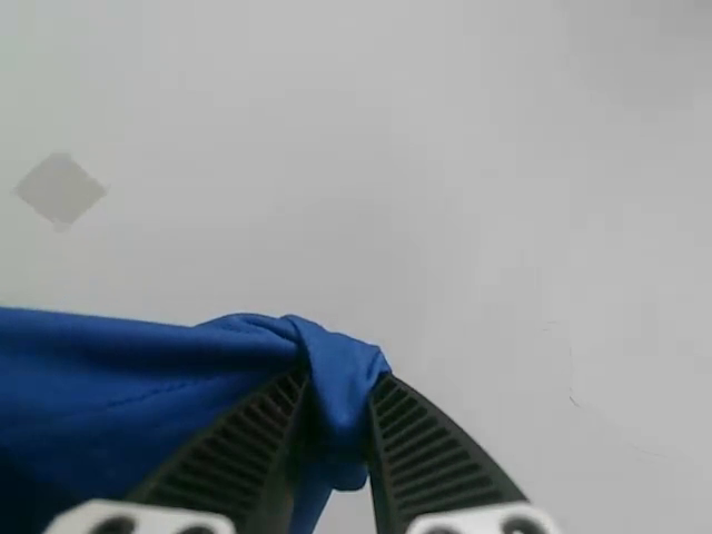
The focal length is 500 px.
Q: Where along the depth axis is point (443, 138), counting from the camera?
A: The depth is 15.3 in.
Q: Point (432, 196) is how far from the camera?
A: Maybe 15.0 in.
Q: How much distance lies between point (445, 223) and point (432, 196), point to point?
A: Straight line: 0.9 in.
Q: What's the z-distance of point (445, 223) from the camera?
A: Its depth is about 15.0 in.
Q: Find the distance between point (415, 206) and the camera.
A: 14.9 in or so.
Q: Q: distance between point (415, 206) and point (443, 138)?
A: Best guess: 2.3 in.
